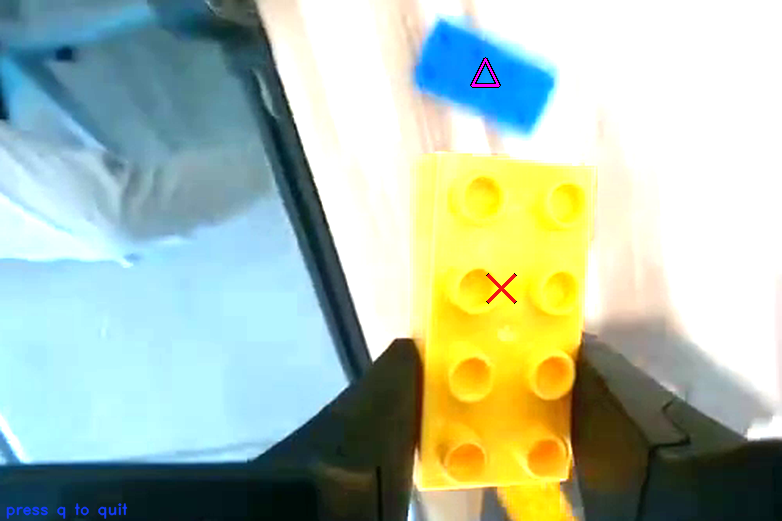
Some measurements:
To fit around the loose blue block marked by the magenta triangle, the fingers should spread 3 cm.
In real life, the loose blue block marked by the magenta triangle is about 7 cm long.
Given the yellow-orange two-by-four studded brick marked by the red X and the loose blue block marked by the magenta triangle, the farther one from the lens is the loose blue block.
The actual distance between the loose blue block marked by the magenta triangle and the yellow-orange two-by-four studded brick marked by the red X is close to 19 cm.
